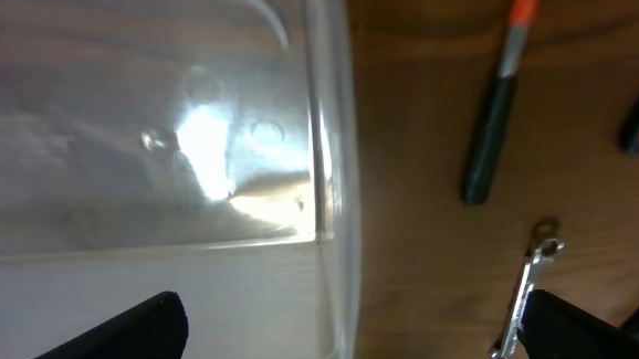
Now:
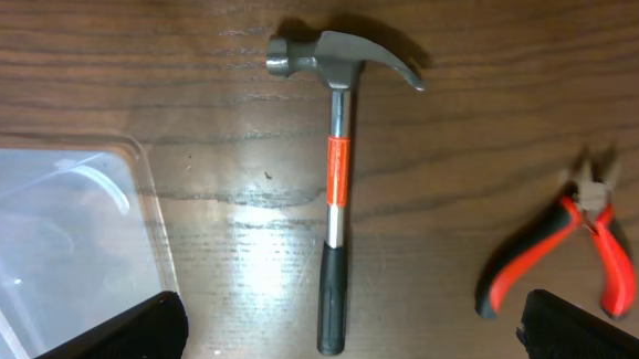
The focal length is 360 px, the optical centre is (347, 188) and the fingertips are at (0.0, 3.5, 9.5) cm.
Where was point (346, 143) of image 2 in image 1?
out of view
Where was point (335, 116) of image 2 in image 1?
out of view
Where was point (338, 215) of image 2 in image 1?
[519, 38]
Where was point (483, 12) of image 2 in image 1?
out of view
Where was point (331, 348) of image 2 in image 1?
[476, 196]
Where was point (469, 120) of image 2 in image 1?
out of view
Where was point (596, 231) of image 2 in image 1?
out of view
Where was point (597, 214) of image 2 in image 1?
out of view
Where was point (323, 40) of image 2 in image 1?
out of view
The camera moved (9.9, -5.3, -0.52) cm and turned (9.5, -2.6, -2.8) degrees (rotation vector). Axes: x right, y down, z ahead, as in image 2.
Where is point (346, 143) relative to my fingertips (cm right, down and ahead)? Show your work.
Same point in image 1: out of view, so can't triangulate
Estimated depth ~ 16.3 cm
Right of the camera = (x - centre x) * depth / focal length = (346 - 347) * 16.3 / 360 = 0.0 cm
Down from the camera = (y - centre y) * depth / focal length = (143 - 188) * 16.3 / 360 = -2.0 cm
Offset = (right, down, depth) - fingertips = (0.0, -2.0, 16.3) - (0.0, 3.5, 9.5) = (0.0, -5.5, 6.8) cm
Between the fingers? no
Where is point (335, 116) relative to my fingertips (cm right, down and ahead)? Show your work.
Same point in image 1: out of view, so can't triangulate
Estimated depth ~ 15.8 cm
Right of the camera = (x - centre x) * depth / focal length = (335 - 347) * 15.8 / 360 = -0.5 cm
Down from the camera = (y - centre y) * depth / focal length = (116 - 188) * 15.8 / 360 = -3.2 cm
Offset = (right, down, depth) - fingertips = (-0.5, -3.2, 15.8) - (0.0, 3.5, 9.5) = (-0.5, -6.7, 6.3) cm
Between the fingers? no
